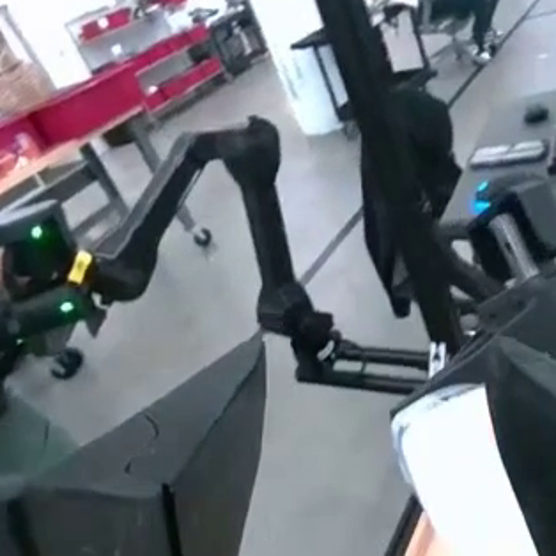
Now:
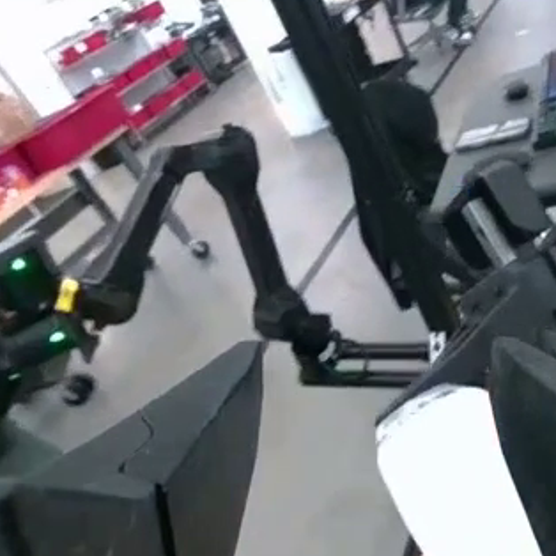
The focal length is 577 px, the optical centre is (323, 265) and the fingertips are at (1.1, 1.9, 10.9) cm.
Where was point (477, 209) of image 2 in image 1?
[506, 223]
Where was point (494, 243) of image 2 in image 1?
[519, 257]
